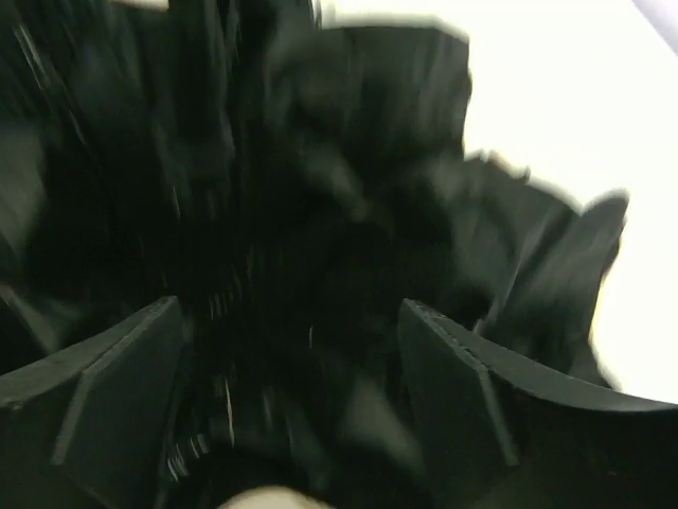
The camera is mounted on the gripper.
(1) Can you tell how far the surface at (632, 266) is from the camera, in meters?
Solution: 0.409 meters.
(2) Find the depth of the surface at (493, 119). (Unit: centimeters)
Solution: 44.9 centimeters.
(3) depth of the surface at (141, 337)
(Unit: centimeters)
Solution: 11.2 centimeters.
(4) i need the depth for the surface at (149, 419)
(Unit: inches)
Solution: 4.7 inches.
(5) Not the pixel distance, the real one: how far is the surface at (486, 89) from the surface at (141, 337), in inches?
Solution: 17.2 inches.
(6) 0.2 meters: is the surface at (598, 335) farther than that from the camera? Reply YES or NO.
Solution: YES.
